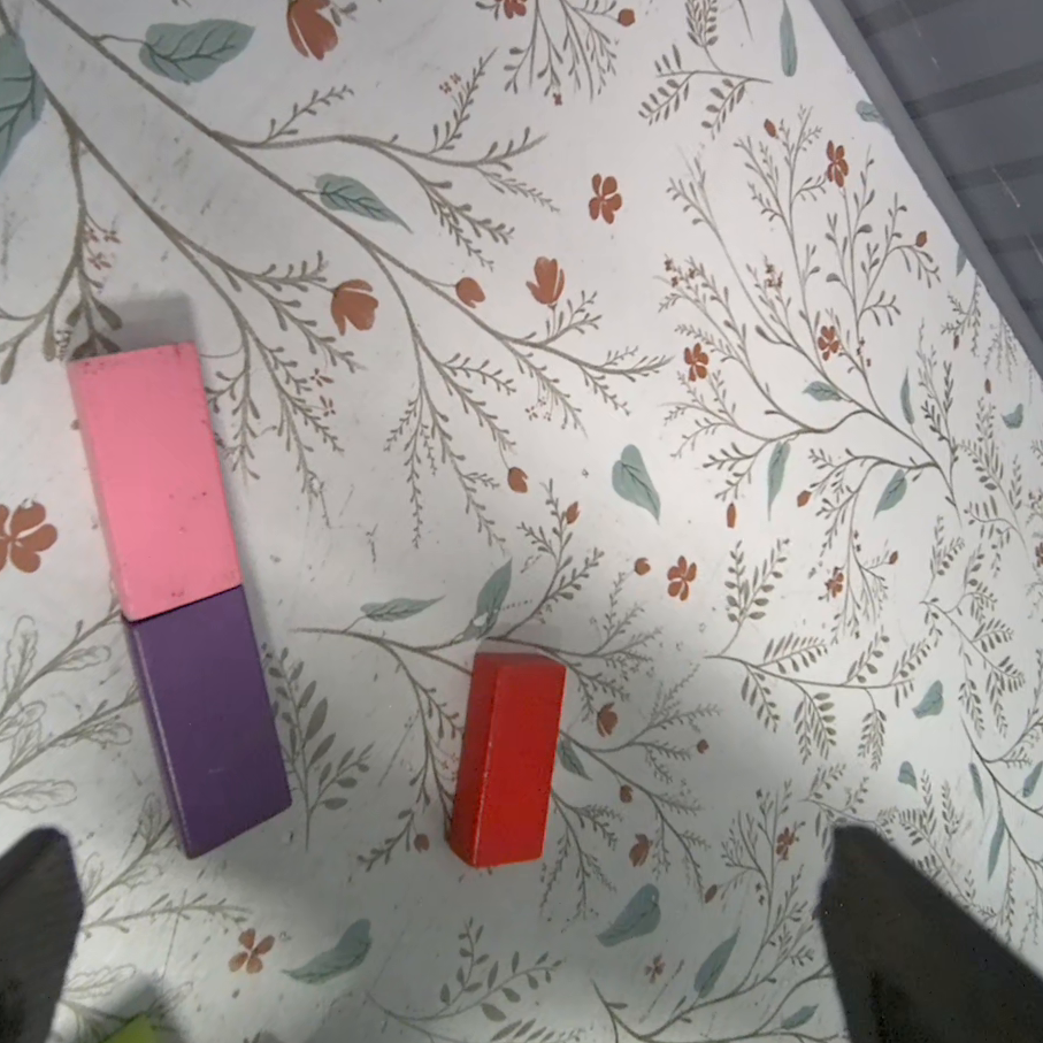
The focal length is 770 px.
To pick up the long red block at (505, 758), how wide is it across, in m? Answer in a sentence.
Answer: A gripper closing on the long red block at (505, 758) needs an opening of about 0.033 m.
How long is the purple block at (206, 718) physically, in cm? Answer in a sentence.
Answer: The length of the purple block at (206, 718) is about 5.9 cm.
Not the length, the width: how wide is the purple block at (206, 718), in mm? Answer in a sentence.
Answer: A grasp on the purple block at (206, 718) requires a jaw opening of about 29 mm.
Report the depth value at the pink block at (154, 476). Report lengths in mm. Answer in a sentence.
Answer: Seen from the camera, the pink block at (154, 476) lies at a depth of 186 mm.
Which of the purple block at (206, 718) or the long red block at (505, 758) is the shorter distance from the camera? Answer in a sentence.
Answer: Out of the purple block at (206, 718) and the long red block at (505, 758), closest to the camera is the purple block.
